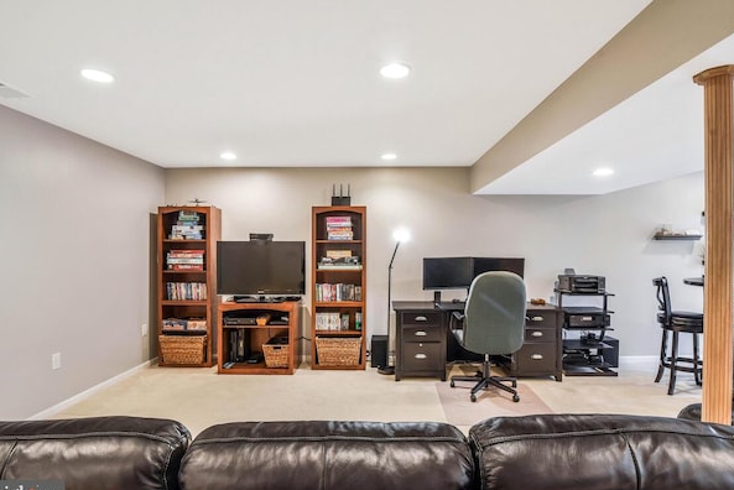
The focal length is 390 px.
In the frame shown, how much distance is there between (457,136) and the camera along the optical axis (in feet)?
10.8

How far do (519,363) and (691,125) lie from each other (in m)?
2.60

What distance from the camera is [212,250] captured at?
4.44m

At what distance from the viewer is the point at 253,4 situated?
1.51 metres

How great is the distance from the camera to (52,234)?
3.17 meters

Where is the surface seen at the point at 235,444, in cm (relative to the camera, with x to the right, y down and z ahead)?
(-28, 43, 84)

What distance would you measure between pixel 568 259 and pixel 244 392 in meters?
3.79

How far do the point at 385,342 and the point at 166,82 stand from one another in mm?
3177

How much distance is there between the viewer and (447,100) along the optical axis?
2459 millimetres

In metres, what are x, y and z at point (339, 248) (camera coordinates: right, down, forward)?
(-0.32, 0.04, 4.65)

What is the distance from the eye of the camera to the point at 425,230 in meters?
4.60

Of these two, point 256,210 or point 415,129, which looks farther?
point 256,210

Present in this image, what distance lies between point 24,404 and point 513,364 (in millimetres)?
4122

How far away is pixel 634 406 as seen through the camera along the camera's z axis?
3.23 metres

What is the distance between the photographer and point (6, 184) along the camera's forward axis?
2790 millimetres

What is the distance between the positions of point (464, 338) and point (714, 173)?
2.35m

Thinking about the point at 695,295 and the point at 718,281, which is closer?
the point at 718,281

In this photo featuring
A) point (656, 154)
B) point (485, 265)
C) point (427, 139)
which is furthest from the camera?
point (485, 265)

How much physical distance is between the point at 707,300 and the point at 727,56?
0.85 m

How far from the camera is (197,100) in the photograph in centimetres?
253

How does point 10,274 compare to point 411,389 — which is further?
point 411,389

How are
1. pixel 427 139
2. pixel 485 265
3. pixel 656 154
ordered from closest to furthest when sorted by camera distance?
1. pixel 656 154
2. pixel 427 139
3. pixel 485 265

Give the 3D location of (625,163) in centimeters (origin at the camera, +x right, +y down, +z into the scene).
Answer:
(199, -62, 295)
